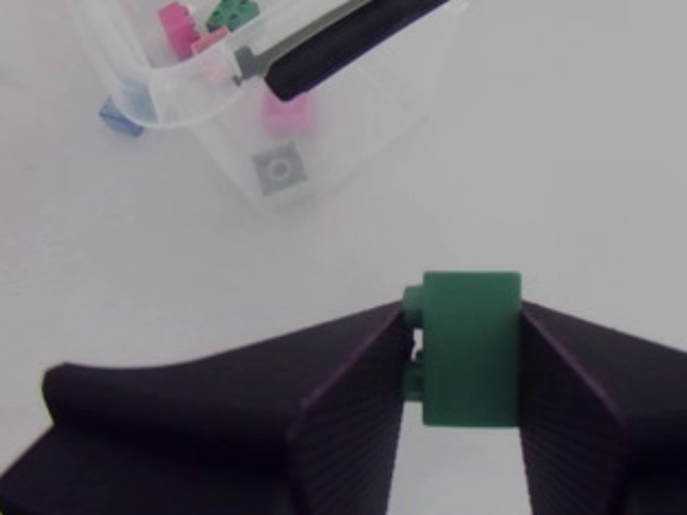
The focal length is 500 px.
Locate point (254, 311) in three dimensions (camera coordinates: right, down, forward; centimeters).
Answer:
(-5.4, 3.3, 29.9)

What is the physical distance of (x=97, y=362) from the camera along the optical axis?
0.297 m

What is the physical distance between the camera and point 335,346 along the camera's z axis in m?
0.072

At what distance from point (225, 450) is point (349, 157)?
264 mm

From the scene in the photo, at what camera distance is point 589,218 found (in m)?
0.296

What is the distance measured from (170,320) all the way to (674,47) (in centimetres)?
44.9

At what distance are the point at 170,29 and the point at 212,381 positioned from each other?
35.5cm

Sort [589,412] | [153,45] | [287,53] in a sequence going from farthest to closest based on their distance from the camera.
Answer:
[153,45]
[287,53]
[589,412]

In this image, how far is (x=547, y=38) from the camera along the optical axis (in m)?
0.345

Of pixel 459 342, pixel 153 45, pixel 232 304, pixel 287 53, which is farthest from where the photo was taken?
pixel 153 45

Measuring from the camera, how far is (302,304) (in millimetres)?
297

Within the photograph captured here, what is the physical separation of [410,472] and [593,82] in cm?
30.4

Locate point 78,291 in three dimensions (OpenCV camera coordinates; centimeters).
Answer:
(-18.5, 3.0, 31.2)

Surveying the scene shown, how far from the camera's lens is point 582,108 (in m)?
0.321

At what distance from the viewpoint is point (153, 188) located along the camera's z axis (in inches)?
13.04

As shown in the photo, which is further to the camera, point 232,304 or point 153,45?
point 153,45

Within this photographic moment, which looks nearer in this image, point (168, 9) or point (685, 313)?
point (685, 313)

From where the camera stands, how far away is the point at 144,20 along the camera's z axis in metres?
0.383

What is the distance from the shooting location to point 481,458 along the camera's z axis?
0.259 meters

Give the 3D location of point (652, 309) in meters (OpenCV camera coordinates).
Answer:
(0.191, 0.039, 0.272)

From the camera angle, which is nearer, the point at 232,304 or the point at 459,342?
the point at 459,342

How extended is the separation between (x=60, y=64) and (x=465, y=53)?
0.358m

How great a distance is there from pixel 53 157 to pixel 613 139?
0.429 m
